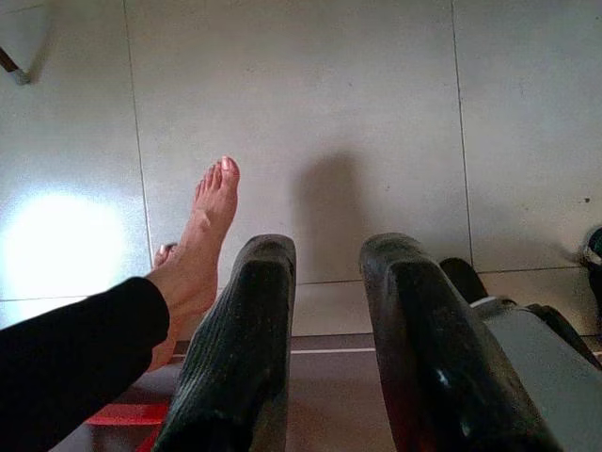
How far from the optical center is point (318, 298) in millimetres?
654

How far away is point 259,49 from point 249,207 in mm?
268

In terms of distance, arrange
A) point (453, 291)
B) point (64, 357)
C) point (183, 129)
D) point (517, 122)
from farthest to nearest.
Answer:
point (183, 129) > point (517, 122) > point (64, 357) > point (453, 291)

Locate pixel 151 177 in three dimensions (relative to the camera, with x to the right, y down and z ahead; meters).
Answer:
(-0.282, -0.087, 0.699)

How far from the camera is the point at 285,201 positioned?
25.81 inches

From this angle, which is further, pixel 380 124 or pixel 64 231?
pixel 64 231

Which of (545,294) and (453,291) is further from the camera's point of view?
(545,294)

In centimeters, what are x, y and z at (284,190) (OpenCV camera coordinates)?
(-3.4, -5.8, 65.4)

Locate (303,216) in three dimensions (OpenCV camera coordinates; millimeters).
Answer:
(-2, -15, 652)

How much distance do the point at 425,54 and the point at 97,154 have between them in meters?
0.611

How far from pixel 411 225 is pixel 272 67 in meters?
0.352

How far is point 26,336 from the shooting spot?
13.36 inches

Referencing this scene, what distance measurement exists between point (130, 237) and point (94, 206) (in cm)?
9.5

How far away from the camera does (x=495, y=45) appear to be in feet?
1.897

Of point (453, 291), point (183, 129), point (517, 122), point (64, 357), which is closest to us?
point (453, 291)

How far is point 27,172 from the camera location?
0.745 m

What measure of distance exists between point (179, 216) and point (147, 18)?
0.358 m

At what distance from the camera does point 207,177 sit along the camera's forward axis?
1.871 ft

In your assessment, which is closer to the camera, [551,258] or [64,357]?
[64,357]

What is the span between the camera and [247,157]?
0.661 metres

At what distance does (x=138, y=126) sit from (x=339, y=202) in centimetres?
39.4

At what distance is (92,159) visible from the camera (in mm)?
718

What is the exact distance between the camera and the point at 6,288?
0.774m
